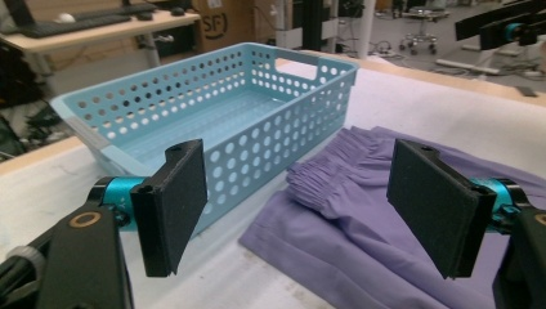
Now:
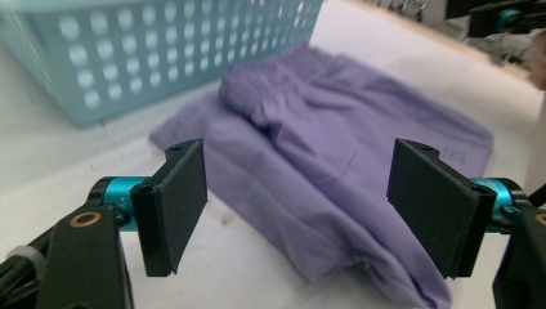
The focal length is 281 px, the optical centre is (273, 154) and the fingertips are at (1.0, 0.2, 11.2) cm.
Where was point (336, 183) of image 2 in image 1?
[412, 267]
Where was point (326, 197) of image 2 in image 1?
[407, 282]
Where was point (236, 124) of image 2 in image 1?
[309, 220]
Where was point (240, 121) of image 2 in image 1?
[312, 217]
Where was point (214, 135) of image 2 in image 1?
[293, 233]
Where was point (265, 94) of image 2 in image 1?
[327, 187]
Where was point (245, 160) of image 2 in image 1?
[326, 253]
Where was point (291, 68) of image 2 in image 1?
[340, 156]
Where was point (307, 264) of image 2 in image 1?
out of view
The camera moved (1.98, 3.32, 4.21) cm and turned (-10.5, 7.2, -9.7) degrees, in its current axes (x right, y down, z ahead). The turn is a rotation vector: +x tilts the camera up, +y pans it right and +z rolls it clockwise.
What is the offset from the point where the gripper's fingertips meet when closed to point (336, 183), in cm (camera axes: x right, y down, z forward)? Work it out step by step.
In image 1: (412, 267)
Lens distortion: small
Without the rotation = (412, 267) rotated by (10.5, -7.2, 9.7) degrees = (350, 223)
Shift in y = 223 - 183 = 40 px
Pixels from centre = 223 - 154 = 69 px
Depth = (focal length * move down - pixels from centre * move ahead) / shift = (281 * 3.32 - 69 * 4.21) / 40 = (932.92 - 290.49) / 40 = 642.43 / 40 = 16.1 cm
Right of the camera = (x - centre x) * depth / focal length = (336 - 273) * 16.1 / 281 = 3.6 cm
Down from the camera = (y - centre y) * depth / focal length = (183 - 154) * 16.1 / 281 = 1.7 cm
From the fingertips = (right, down, depth) - fingertips = (3.6, 1.7, 16.1) - (1.0, 0.2, 11.2) = (2.6, 1.5, 4.9) cm
If I closed now, would that point be between the fingertips? no
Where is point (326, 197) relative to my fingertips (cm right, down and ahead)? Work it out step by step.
In image 1: (407, 282)
Lens distortion: small
Without the rotation = (407, 282) rotated by (10.5, -7.2, 9.7) degrees = (342, 235)
Shift in y = 235 - 197 = 38 px
Pixels from centre = 235 - 154 = 81 px
Depth = (focal length * move down - pixels from centre * move ahead) / shift = (281 * 3.32 - 81 * 4.21) / 38 = (932.92 - 341.01) / 38 = 591.91 / 38 = 15.6 cm
Right of the camera = (x - centre x) * depth / focal length = (326 - 273) * 15.6 / 281 = 2.9 cm
Down from the camera = (y - centre y) * depth / focal length = (197 - 154) * 15.6 / 281 = 2.4 cm
From the fingertips = (right, down, depth) - fingertips = (2.9, 2.4, 15.6) - (1.0, 0.2, 11.2) = (1.9, 2.2, 4.4) cm
If I closed now, would that point be between the fingertips? no
